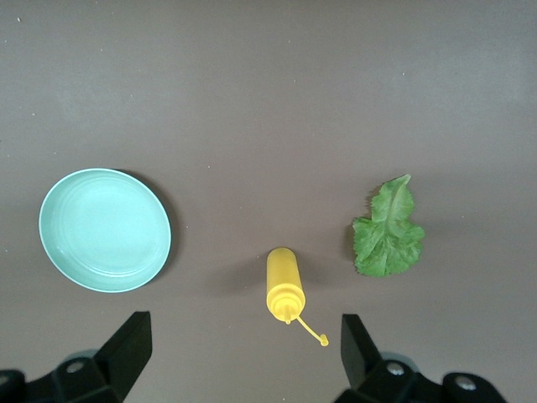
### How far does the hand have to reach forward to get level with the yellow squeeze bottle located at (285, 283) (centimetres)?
22.2 cm along the approach axis.

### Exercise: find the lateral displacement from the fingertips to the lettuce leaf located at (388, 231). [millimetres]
Best guess: 200 mm right.

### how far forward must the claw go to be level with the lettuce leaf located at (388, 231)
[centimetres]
Close to 34.3 cm.

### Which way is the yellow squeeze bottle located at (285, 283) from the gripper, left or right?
Right, judging by the image.

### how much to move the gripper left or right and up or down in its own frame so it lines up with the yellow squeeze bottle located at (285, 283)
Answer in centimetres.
Move the gripper 3.1 cm right and 6.3 cm down.

